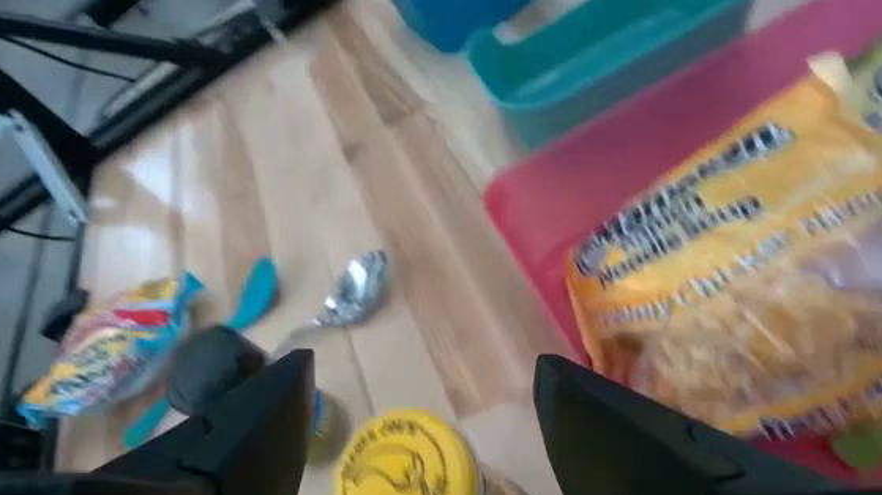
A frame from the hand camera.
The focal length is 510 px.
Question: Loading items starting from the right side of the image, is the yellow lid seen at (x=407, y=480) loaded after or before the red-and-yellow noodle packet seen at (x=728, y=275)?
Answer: After.

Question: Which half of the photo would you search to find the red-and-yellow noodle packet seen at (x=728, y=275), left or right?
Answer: Right.

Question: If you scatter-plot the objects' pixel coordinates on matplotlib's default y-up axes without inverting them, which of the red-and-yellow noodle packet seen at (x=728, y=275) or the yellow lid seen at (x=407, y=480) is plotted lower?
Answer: The red-and-yellow noodle packet.

